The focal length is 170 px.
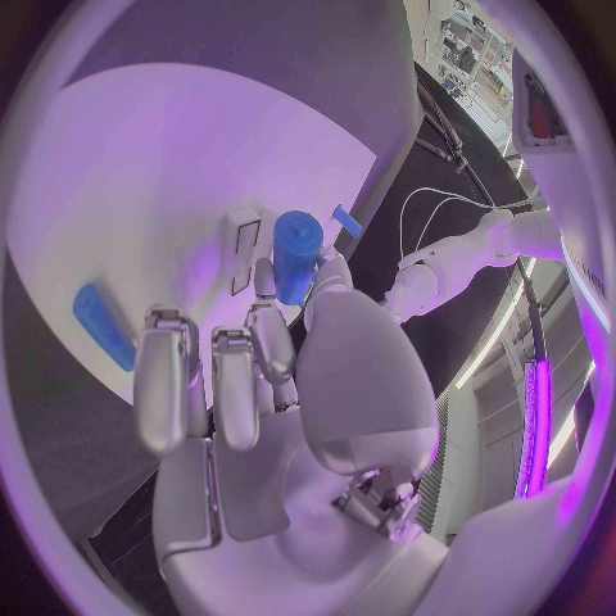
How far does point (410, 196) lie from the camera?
1.730ft

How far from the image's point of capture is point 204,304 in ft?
0.42

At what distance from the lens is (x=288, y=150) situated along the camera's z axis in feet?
0.33

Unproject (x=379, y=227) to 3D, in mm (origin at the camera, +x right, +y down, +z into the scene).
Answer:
(309, -254, 623)

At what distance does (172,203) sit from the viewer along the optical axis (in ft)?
0.20

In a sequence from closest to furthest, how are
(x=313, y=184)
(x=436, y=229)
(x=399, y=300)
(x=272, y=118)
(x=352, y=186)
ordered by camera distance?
(x=272, y=118) → (x=313, y=184) → (x=352, y=186) → (x=399, y=300) → (x=436, y=229)

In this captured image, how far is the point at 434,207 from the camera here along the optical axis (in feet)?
1.62

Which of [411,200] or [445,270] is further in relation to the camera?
[411,200]

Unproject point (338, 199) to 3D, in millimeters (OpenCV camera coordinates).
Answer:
(50, -119, 217)

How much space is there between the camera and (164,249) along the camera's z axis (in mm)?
72

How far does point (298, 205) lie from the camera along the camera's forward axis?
0.15 meters

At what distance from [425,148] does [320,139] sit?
653mm

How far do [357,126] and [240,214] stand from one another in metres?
0.15

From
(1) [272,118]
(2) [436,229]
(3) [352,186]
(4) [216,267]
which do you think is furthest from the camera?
(2) [436,229]

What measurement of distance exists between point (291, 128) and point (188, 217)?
7.8cm

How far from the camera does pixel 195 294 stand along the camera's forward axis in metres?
0.11

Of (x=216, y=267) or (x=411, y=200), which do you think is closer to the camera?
(x=216, y=267)

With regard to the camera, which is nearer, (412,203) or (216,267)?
(216,267)

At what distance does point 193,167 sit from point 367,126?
20.3 centimetres

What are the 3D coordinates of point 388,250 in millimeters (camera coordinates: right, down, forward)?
(350, -183, 637)

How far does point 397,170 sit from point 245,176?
0.61 m

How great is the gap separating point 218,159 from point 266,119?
33 mm

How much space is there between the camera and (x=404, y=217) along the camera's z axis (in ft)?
1.85
